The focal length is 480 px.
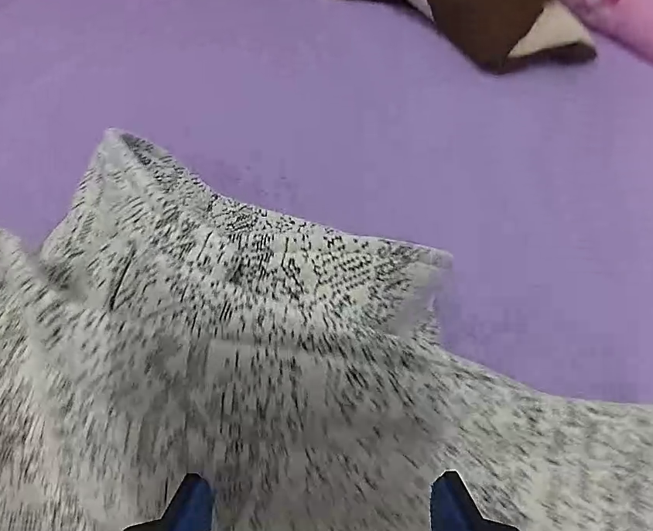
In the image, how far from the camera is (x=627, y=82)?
39.2cm

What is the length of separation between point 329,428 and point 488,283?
133mm

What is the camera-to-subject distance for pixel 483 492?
0.154 meters

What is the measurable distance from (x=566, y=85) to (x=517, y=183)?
0.541ft

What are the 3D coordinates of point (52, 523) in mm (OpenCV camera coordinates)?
(-101, 89, 133)

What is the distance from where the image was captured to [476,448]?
6.43 inches

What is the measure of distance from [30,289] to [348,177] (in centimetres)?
18.3

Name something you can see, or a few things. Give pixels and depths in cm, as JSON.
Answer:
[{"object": "sweater", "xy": [21, 431], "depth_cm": 15.1}]

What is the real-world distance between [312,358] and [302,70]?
9.95 inches

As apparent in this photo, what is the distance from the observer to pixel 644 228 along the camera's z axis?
0.934 feet

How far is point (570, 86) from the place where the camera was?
0.371m

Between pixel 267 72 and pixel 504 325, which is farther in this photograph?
pixel 267 72

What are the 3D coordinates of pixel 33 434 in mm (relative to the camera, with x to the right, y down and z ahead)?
(-114, 60, 150)

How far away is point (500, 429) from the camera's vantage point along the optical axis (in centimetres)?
17.0

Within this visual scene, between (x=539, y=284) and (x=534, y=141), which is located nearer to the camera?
(x=539, y=284)

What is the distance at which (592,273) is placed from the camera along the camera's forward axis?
0.848ft

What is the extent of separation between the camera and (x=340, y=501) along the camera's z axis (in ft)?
0.484

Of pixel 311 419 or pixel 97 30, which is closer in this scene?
pixel 311 419
